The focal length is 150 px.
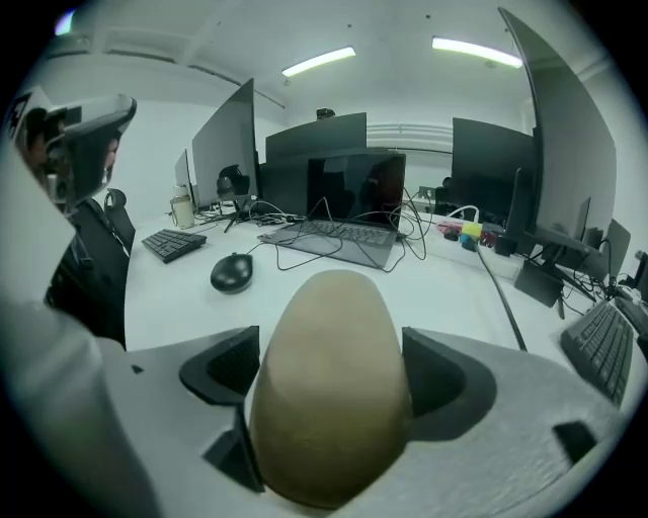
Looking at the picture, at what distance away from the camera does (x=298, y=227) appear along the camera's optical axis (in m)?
0.45

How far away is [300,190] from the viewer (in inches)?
21.61

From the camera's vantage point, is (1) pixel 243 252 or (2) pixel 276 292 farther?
(1) pixel 243 252

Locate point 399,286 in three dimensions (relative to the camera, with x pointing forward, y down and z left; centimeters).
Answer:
(20.3, 4.5, -10.6)

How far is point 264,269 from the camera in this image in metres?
0.25

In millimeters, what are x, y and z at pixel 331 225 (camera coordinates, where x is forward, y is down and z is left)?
(459, -92, -20)

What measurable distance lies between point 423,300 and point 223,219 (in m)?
0.82

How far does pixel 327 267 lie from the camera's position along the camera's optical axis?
249 mm

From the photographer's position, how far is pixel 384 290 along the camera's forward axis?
198 millimetres

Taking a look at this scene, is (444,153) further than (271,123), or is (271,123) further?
(271,123)

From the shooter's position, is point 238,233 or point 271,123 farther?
point 271,123

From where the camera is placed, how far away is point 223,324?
0.14m

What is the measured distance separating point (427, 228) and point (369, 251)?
1.130 ft

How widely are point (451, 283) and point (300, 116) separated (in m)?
4.69

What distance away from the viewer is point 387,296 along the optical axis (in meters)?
0.19

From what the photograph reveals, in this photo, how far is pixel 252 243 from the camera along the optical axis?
1.176 ft

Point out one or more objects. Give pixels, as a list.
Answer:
- case (329, 384)

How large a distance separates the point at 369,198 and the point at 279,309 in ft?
1.26
